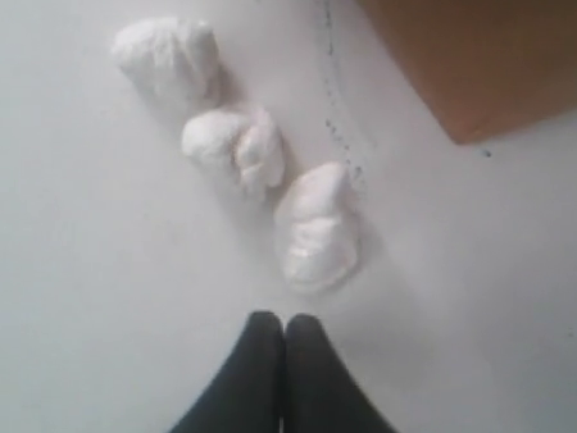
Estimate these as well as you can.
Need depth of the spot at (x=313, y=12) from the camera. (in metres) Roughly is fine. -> About 0.14 m from the camera.
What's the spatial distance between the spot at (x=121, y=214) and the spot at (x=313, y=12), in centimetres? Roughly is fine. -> Best guess: 6 cm.
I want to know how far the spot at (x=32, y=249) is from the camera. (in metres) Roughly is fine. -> The depth is 0.14 m.
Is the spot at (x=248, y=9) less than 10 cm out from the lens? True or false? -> False.
